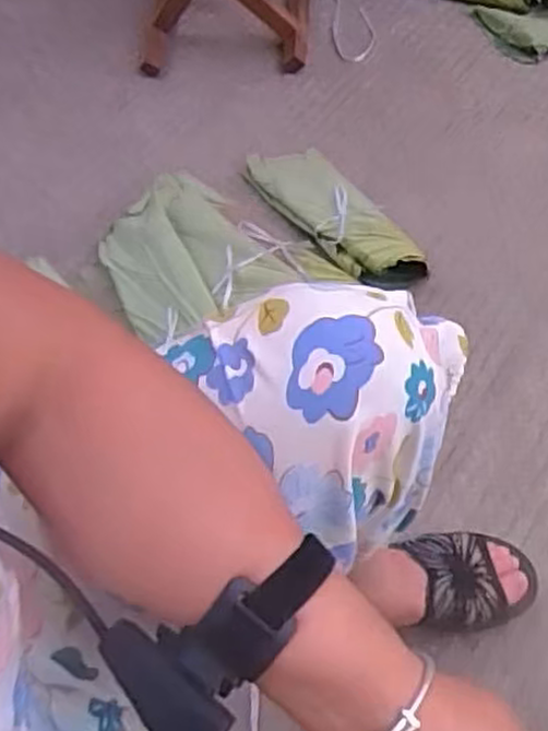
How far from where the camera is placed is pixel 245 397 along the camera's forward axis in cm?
41.0

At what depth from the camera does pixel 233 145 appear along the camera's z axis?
1.218 m

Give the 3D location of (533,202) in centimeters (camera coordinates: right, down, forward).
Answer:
(37.3, -23.4, 106.9)

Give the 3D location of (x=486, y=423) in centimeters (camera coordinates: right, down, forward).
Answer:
(25.3, 6.6, 91.8)

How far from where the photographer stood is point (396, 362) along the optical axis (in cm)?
40.5

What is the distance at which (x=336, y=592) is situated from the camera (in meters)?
0.374

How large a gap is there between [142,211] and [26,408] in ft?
2.445

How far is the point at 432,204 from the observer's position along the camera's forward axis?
108.1 cm

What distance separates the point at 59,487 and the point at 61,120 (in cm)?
103.6

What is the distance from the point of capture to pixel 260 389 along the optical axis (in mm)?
408

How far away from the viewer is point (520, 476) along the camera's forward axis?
34.70 inches

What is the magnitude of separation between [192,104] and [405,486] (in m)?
0.973

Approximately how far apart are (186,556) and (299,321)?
12.4 centimetres

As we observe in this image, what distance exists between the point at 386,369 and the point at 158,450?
4.60 inches

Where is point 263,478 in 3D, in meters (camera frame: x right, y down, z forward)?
(-0.003, 0.052, 0.393)

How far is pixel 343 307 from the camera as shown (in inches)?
16.19

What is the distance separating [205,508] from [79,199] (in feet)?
3.124

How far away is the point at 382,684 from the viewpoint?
360 millimetres
